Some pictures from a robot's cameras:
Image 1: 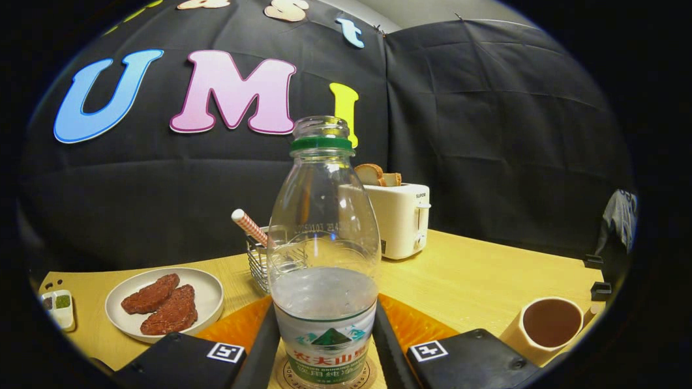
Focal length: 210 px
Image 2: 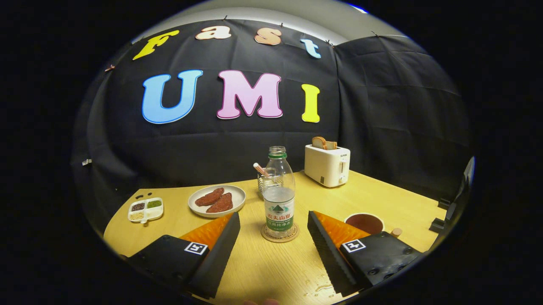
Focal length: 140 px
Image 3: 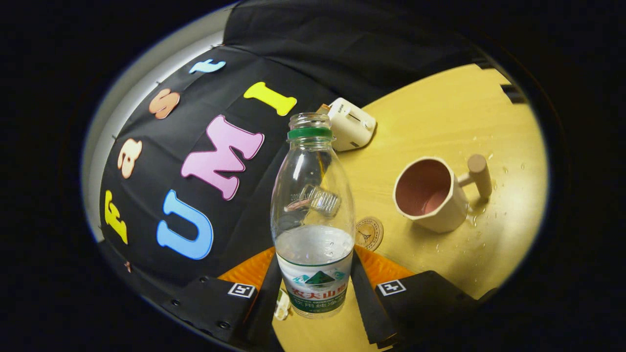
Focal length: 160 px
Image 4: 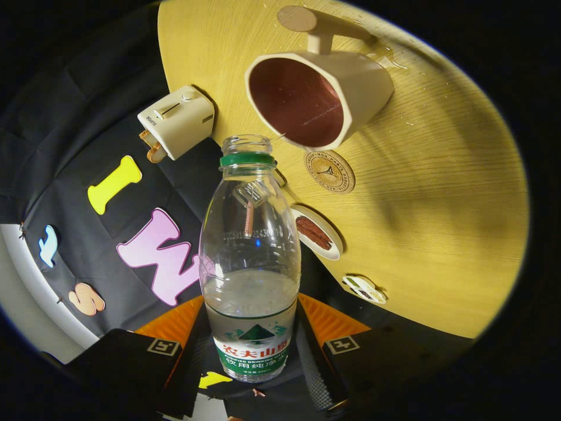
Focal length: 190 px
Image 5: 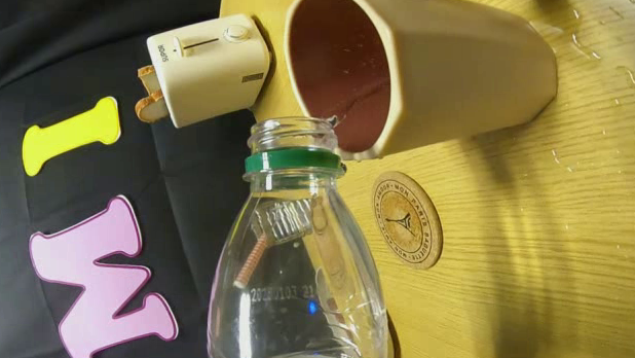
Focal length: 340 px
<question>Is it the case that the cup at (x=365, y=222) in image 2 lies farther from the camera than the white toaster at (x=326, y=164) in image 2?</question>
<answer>no</answer>
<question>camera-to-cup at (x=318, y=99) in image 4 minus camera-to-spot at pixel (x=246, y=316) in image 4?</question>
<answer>roughly 7.4 cm</answer>
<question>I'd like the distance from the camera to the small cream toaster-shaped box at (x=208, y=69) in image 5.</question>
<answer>roughly 40.8 cm</answer>
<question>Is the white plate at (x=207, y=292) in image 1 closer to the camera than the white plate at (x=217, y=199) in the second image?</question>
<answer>yes</answer>
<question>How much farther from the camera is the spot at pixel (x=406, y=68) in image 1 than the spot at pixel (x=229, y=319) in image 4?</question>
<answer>86.4 cm</answer>
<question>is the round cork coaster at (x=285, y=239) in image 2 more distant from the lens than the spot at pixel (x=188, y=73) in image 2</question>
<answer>no</answer>
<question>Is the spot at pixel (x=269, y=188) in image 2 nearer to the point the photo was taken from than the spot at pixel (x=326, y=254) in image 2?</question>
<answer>no</answer>
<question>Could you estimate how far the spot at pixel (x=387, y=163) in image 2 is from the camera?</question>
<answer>roughly 75.0 cm</answer>
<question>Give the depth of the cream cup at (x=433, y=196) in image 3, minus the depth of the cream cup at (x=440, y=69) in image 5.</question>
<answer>9.3 cm</answer>
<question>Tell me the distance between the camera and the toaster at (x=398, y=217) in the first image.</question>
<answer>roughly 39.6 cm</answer>
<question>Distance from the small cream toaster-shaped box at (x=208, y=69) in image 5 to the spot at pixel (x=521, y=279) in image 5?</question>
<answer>roughly 42.7 cm</answer>
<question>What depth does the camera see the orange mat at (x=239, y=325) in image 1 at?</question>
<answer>roughly 8.3 cm</answer>
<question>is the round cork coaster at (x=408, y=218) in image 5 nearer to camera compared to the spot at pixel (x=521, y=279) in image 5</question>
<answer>no</answer>
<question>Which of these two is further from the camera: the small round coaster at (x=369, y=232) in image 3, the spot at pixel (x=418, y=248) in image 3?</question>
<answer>the small round coaster at (x=369, y=232) in image 3</answer>
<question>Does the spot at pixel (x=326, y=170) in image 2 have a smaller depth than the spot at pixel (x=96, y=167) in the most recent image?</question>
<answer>yes</answer>
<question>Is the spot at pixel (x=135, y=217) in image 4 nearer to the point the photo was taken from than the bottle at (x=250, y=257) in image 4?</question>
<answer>no</answer>
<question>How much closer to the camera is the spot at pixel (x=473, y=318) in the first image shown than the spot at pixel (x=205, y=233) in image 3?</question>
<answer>32.0 cm</answer>
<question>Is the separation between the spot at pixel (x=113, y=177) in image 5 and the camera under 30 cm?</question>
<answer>no</answer>
